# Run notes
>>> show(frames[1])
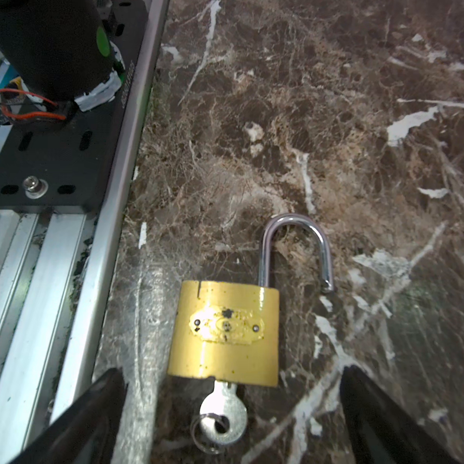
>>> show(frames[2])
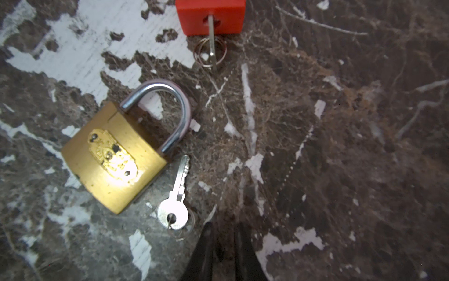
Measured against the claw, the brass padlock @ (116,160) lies left.
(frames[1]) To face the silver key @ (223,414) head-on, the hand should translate 0.2 cm to the left and 2.5 cm down.
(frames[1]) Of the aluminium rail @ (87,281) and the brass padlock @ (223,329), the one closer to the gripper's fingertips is the brass padlock.
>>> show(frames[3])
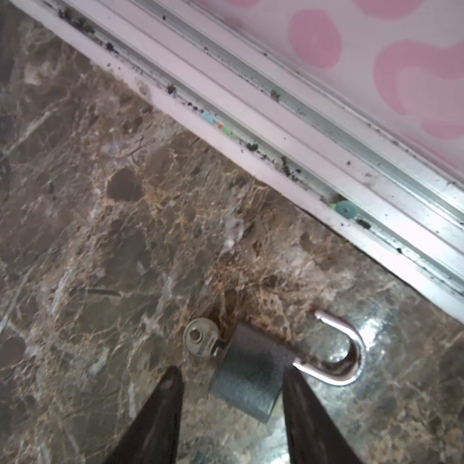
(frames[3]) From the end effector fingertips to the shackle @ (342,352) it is 5.8 cm.
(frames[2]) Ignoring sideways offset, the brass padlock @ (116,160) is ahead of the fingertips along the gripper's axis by 1.0 cm.
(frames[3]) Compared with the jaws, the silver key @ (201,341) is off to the left.
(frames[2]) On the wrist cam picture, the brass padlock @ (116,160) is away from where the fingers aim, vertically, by 4.1 cm up.
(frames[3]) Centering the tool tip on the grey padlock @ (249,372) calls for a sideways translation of 0.9 cm to the right.
